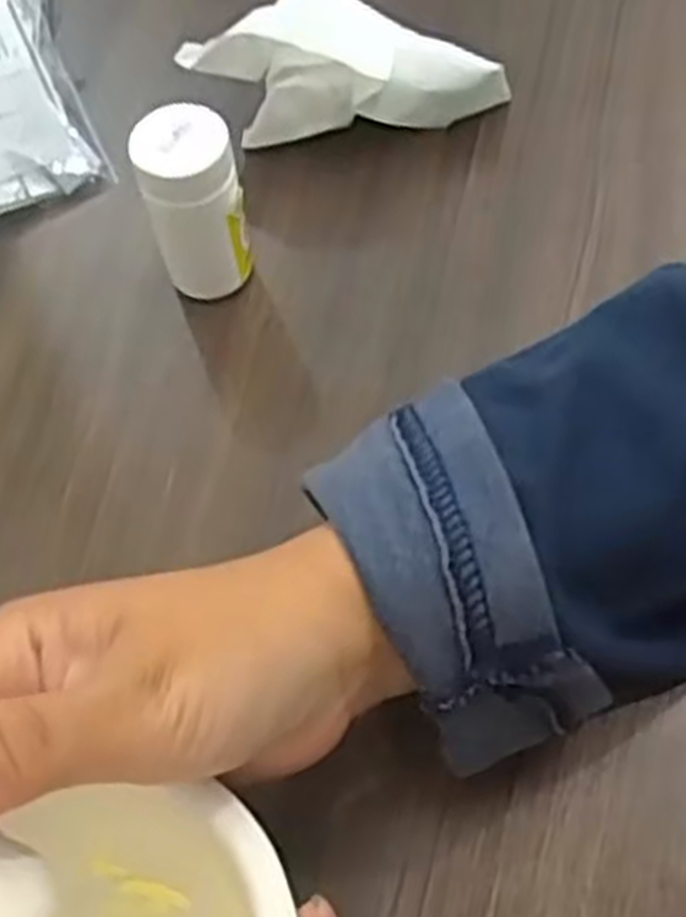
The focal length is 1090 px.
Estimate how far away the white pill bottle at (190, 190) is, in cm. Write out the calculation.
Opposite edges: (169, 103), (222, 300)
Actual size ≈ 6.3 cm
Size in the image = √((222 − 169)² + (300 − 103)²) = 204 px
Depth = focal length × actual size / size in the image = 1090 × 6.3 / 204 = 33.7 cm
